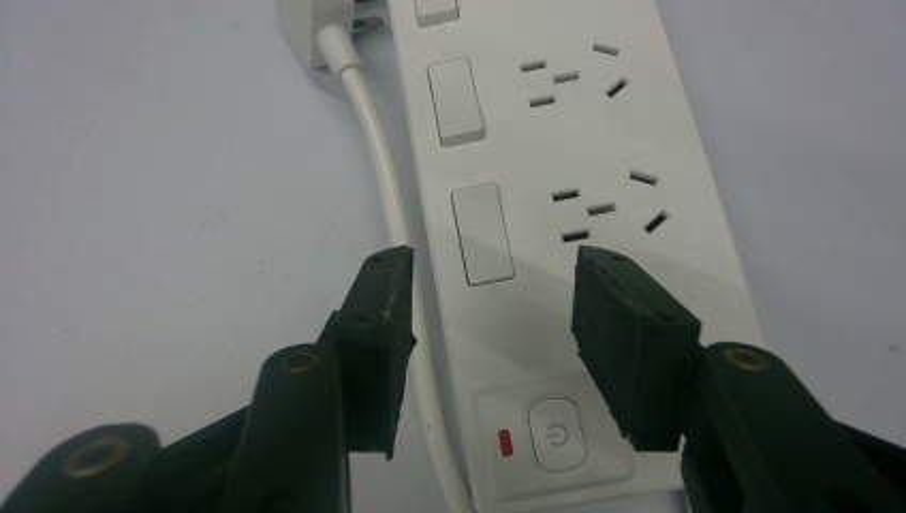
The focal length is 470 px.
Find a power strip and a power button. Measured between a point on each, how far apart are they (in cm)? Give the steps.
Power strip: at (560, 165), depth ≈ 13.8 cm
Power button: at (558, 439), depth ≈ 12.1 cm
Offset across the image ≈ 7.5 cm
Depth offset = 13.8 - 12.1 = 1.7 cm
Total distance = √(offset across the image² + depth offset²) = √(7.5² + 1.7²) = 7.7 cm
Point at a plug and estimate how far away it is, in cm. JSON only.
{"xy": [310, 24], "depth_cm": 15.6}
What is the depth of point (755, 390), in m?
0.061
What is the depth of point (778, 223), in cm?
15.2
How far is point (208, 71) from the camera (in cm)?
18.8
